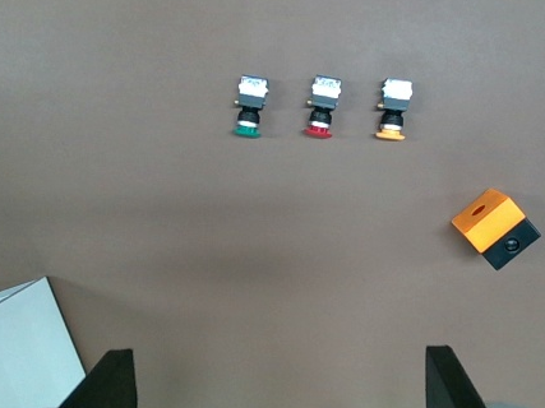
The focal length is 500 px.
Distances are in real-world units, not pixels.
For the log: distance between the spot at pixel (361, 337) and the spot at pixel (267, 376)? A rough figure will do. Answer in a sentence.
The actual distance between the spot at pixel (361, 337) and the spot at pixel (267, 376) is close to 15 cm.
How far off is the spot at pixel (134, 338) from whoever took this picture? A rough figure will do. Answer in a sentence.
The z-distance from the camera to the spot at pixel (134, 338) is 76 cm.
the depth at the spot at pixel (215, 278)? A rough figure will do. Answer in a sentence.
The spot at pixel (215, 278) has a depth from the camera of 73 cm.
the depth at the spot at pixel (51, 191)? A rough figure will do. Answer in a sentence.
From the lens, the spot at pixel (51, 191) is about 73 cm away.
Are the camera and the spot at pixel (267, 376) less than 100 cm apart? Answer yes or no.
yes
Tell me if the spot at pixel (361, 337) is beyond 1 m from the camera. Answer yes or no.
no
